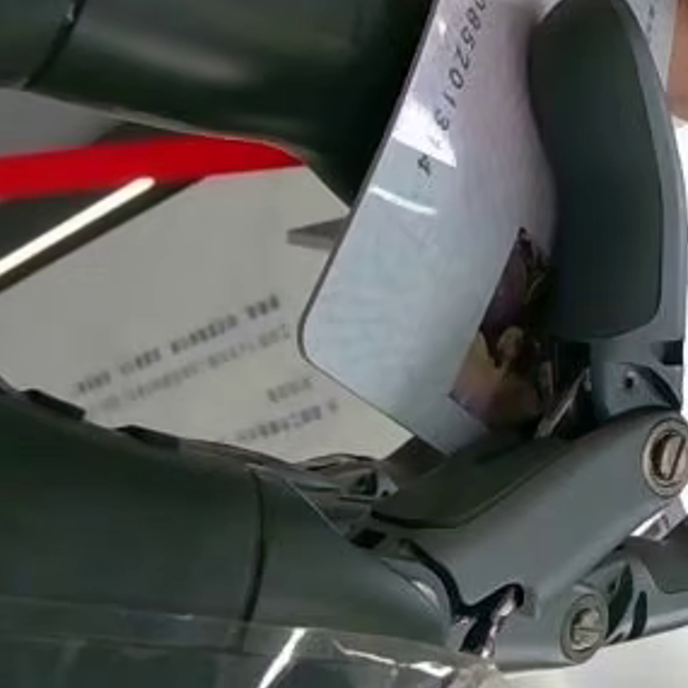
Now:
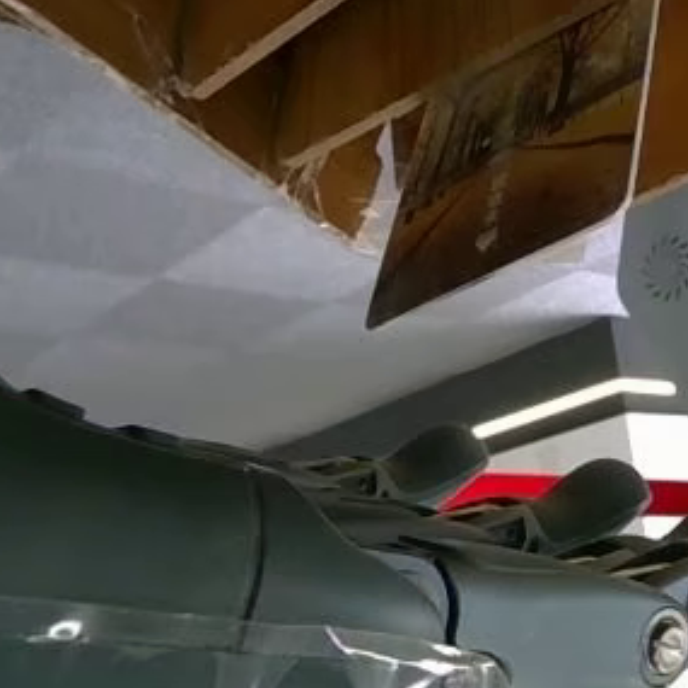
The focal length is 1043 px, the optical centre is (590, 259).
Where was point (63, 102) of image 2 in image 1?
out of view
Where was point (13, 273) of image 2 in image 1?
out of view
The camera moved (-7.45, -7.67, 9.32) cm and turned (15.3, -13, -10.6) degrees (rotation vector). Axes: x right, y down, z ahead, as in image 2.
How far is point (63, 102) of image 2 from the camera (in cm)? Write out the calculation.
In image 1: out of view, so can't triangulate
Depth ≈ 180.6 cm
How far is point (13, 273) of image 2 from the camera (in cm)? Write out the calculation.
In image 1: out of view, so can't triangulate
Depth ≈ 240.0 cm
